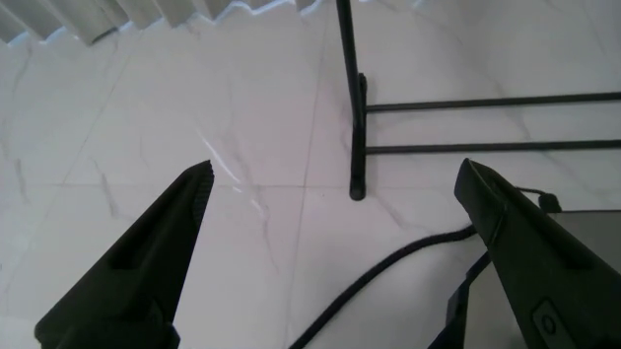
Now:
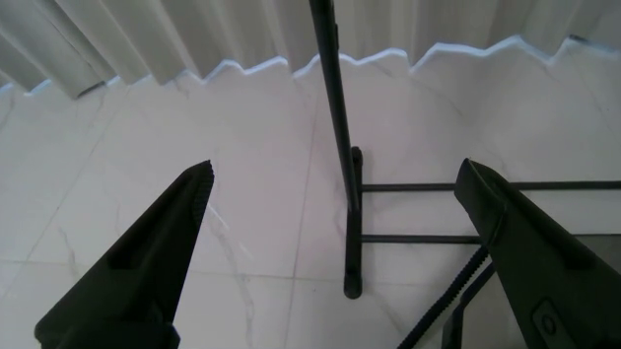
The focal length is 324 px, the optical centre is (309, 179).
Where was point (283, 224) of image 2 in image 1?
[294, 143]
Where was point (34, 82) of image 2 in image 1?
[49, 30]
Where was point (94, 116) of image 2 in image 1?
[110, 60]
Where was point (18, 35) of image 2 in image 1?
out of view
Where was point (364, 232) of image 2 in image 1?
[368, 145]
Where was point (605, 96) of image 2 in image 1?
[603, 16]
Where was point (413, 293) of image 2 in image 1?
[413, 195]
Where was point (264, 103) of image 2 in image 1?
[273, 39]
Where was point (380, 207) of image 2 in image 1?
[384, 124]
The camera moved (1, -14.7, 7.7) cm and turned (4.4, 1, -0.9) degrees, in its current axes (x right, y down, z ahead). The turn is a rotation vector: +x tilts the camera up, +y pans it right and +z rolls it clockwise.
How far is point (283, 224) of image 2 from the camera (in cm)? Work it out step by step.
Match in image 1: (294, 143)
Lens distortion: small
With the camera's turn undone = (294, 143) rotated by (-4.4, -1, 0.9) degrees = (289, 168)
Disparity in y = 168 - 224 = -56 px
Pixels from centre = 168 - 179 = -11 px
Depth = (focal length · move down - pixels from centre · move ahead) / disparity = (324 · (-14.7) - (-11) · 7.7) / (-56) = (-4762.8 - (-84.7)) / (-56) = -4678.1 / (-56) = 83.5 cm
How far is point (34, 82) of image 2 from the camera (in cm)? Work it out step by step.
Match in image 1: (49, 30)
Lens distortion: small
With the camera's turn undone = (49, 30) rotated by (-4.4, -1, 0.9) degrees = (50, 53)
Disparity in y = 53 - 82 = -29 px
Pixels from centre = 53 - 179 = -126 px
Depth = (focal length · move down - pixels from centre · move ahead) / disparity = (324 · (-14.7) - (-126) · 7.7) / (-29) = (-4762.8 - (-970.2)) / (-29) = -3792.6 / (-29) = 130.8 cm
